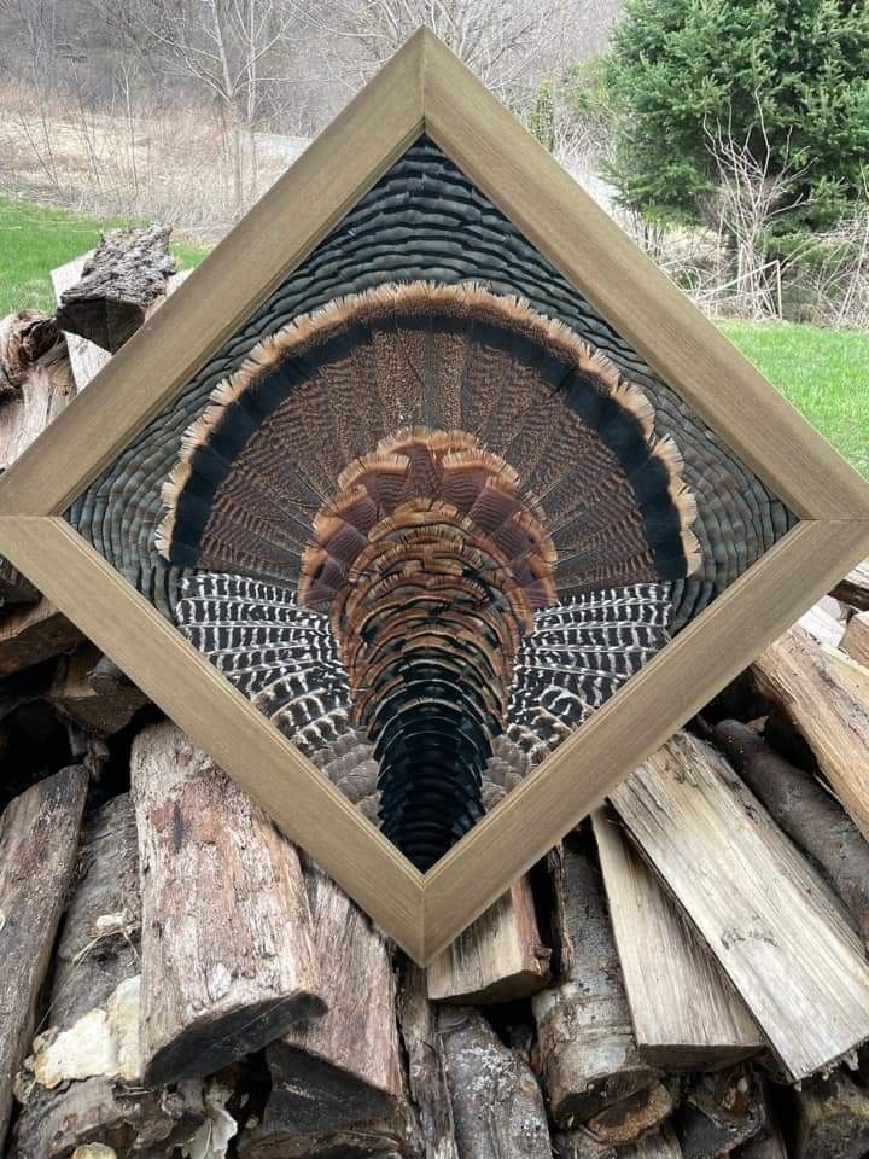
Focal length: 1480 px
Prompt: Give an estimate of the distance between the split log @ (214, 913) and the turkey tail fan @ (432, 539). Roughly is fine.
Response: 0.4 m

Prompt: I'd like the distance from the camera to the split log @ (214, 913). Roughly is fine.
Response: 1.2 m

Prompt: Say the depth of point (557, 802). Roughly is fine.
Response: 1.3 m

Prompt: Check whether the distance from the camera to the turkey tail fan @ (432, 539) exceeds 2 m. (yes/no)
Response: no

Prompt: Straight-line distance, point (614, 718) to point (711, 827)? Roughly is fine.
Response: 0.2 m

